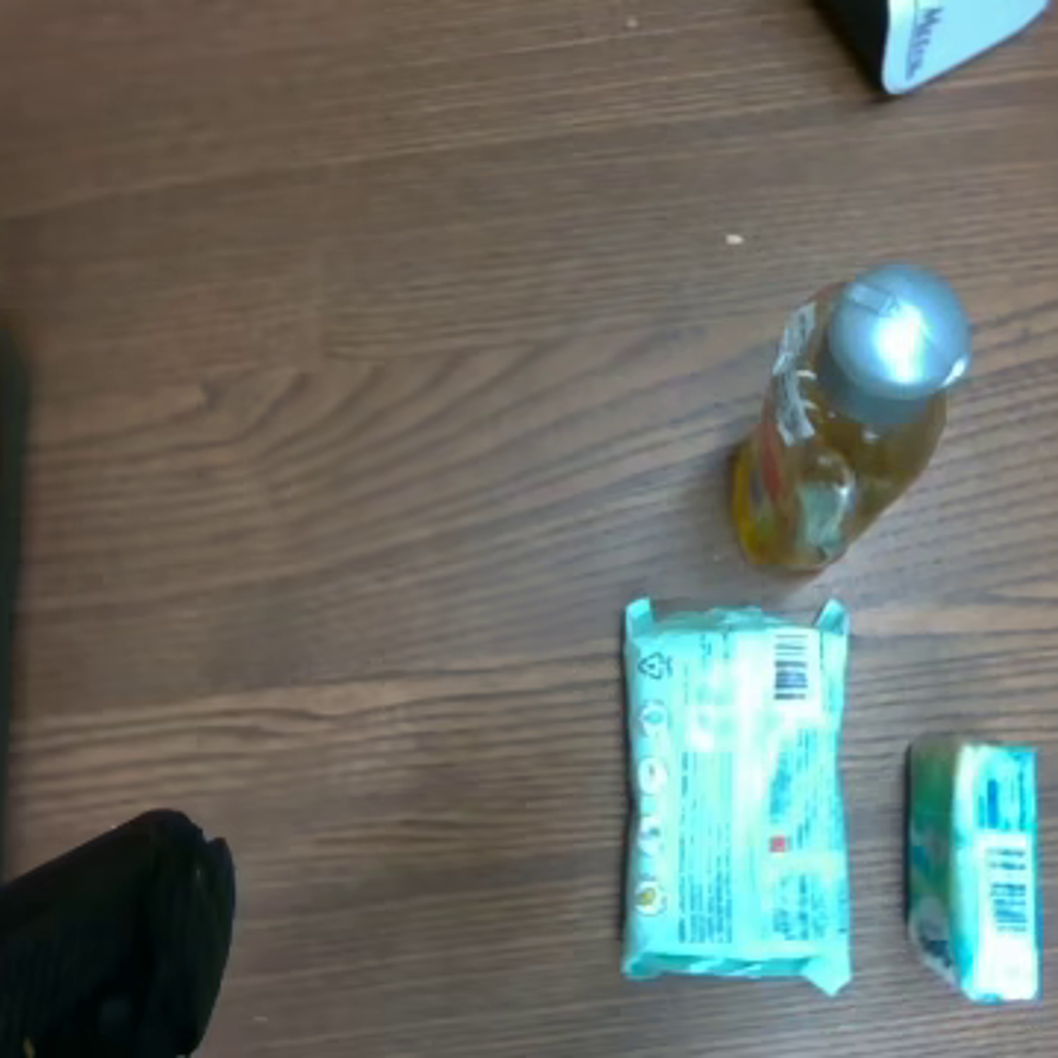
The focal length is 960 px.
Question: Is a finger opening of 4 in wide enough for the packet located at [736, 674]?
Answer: yep

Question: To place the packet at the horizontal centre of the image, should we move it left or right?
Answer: left

